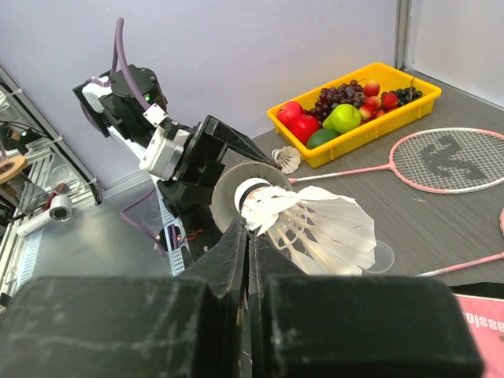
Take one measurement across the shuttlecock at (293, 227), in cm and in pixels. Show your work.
Actual size ≈ 6.1 cm
Edge pixels: (247, 221), (375, 239)
Size in the image = sqrt((375 - 247)^2 + (239 - 221)^2) = 129 px
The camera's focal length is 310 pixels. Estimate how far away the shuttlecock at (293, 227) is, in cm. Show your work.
Depth = focal length * actual size / size in the image = 310 * 6.1 / 129 = 14.7 cm
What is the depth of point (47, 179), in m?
1.040
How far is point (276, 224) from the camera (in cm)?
14.7
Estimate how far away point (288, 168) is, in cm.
75.1
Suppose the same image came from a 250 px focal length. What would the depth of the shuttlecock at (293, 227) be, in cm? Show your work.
Depth = focal length * actual size / size in the image = 250 * 6.1 / 129 = 11.8 cm
